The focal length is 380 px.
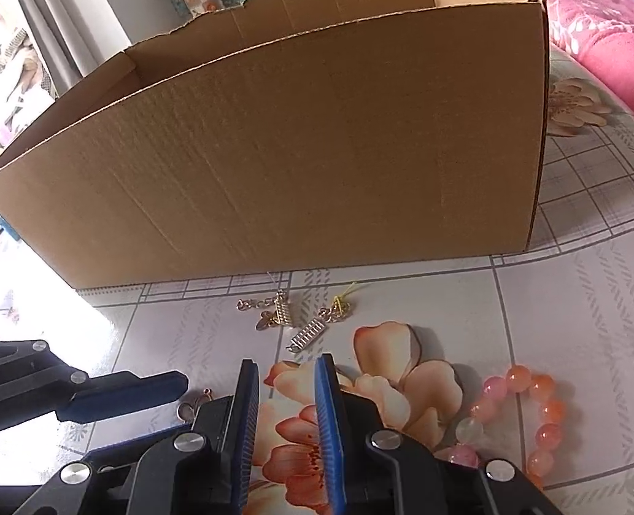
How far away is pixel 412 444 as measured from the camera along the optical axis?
75mm

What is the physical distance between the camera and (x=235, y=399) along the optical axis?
9.3 centimetres

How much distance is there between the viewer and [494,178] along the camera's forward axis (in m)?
0.129

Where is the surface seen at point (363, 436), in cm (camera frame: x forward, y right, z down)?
(8.2, 1.2, 4.2)

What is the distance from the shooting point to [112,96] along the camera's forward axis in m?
0.286

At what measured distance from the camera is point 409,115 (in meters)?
0.114

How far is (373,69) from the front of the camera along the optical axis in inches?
4.04

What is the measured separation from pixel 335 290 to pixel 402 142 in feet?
0.264

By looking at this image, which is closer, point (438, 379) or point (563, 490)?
point (563, 490)

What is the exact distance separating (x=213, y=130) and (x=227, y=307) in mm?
97

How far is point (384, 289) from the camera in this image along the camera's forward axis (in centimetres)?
17.0

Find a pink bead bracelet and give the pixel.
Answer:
[526, 414]

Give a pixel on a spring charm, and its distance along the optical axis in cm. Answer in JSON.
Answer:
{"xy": [318, 324], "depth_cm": 16.6}

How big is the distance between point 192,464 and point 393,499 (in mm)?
42

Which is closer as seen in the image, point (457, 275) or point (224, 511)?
point (224, 511)

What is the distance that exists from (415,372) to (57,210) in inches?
7.69

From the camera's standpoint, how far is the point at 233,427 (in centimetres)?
8.2

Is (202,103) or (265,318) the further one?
(265,318)

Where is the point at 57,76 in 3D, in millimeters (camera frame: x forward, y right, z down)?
(1379, -1249, -928)

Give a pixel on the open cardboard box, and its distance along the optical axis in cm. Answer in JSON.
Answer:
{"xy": [287, 167], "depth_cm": 13.7}
